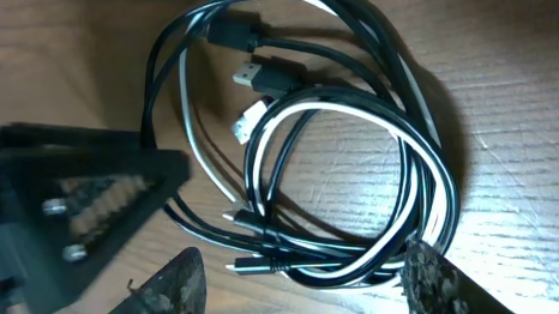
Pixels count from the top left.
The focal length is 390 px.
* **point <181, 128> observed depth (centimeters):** 24.4
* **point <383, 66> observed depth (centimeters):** 16.2
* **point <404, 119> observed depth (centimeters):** 15.5
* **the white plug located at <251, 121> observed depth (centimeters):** 20.4
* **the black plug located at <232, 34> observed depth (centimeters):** 19.6
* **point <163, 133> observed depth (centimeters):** 25.4
